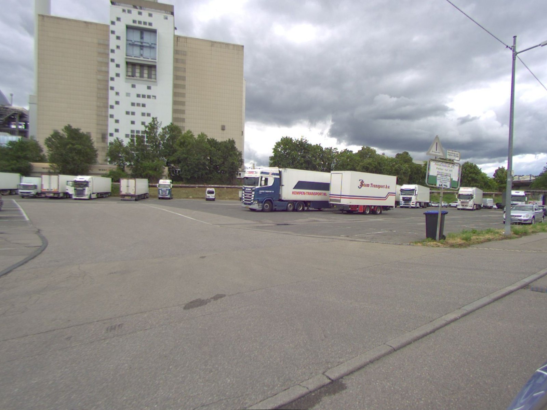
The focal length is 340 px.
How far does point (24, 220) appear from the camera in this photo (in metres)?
15.8

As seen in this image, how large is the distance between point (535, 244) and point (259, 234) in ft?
31.3

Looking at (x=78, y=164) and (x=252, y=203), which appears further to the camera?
(x=78, y=164)

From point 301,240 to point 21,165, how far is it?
83.8 metres

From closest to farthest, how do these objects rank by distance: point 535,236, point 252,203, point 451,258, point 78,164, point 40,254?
1. point 40,254
2. point 451,258
3. point 535,236
4. point 252,203
5. point 78,164

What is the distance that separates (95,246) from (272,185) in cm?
2254

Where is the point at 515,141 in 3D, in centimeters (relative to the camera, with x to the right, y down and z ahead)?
(1011, -255, 1411)

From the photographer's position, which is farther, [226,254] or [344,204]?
[344,204]

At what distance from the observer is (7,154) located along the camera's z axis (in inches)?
2906

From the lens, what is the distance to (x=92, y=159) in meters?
79.1

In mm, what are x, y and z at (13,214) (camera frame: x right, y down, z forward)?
(-14011, 473, 18366)

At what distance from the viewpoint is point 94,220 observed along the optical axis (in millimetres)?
16926

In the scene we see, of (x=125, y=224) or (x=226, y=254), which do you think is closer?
(x=226, y=254)

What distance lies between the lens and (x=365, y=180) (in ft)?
108

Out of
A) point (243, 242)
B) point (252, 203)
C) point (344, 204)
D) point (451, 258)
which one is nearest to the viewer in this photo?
point (451, 258)

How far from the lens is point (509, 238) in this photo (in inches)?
495

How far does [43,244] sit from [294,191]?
82.0 ft

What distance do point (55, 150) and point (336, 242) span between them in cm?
8239

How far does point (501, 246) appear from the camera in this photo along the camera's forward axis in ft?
36.0

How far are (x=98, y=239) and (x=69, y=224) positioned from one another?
634 centimetres

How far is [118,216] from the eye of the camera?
19.5 metres

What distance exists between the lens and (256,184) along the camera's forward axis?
2959 centimetres

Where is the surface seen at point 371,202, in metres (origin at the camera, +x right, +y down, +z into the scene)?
(9.77, -0.22, 33.62)
